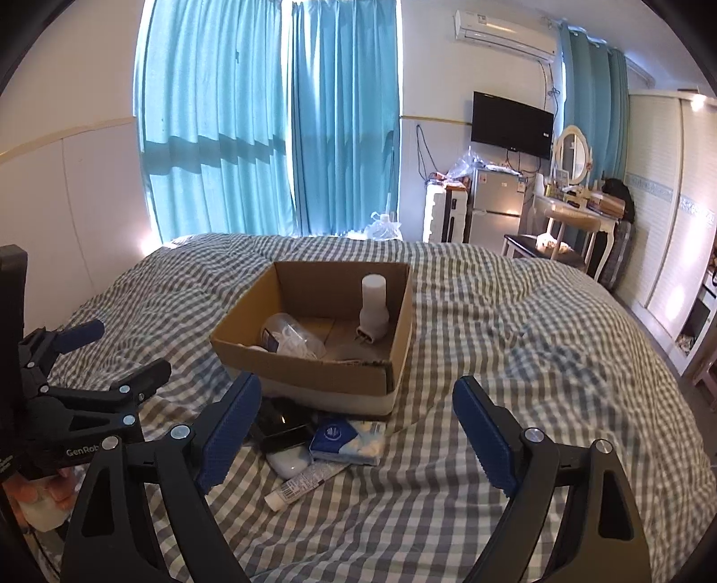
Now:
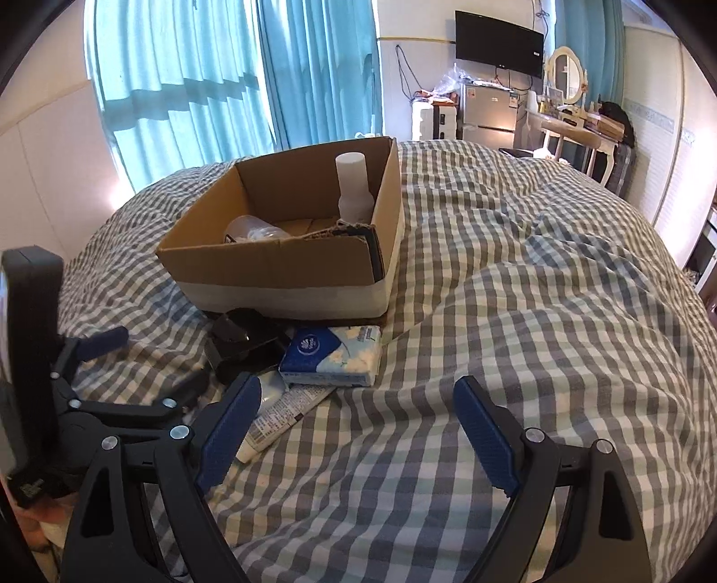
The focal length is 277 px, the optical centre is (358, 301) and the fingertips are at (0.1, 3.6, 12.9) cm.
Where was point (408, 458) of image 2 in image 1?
[401, 514]
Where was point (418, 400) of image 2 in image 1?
[410, 478]
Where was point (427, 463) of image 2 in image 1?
[413, 517]
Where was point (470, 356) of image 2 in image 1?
[449, 450]
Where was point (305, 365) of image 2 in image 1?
[330, 447]
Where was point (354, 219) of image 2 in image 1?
[372, 330]
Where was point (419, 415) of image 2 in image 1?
[410, 487]
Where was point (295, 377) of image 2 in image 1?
[321, 455]
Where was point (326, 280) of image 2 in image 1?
[351, 390]
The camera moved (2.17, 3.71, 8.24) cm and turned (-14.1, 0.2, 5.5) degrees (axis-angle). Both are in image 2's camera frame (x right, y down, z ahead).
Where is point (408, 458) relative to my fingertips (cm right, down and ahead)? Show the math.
Same point in image 1: (401, 514)
Lens distortion: too large to triangulate
Depth ≈ 13.4 cm
Right of the camera ≈ 2.8 cm
Down from the camera ≈ 8.7 cm
From the fingertips = (right, down, depth) - fingertips = (2.8, 8.7, 13.4) - (0.1, 3.6, 12.9) = (2.7, 5.1, 0.5) cm
Between the fingers? no
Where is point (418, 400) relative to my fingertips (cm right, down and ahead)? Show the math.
Same point in image 1: (410, 478)
Lens distortion: too large to triangulate
Depth ≈ 16.5 cm
Right of the camera ≈ 3.8 cm
Down from the camera ≈ 6.3 cm
From the fingertips = (right, down, depth) - fingertips = (3.8, 6.3, 16.5) - (0.1, 3.6, 12.9) = (3.7, 2.7, 3.6) cm
Between the fingers? no
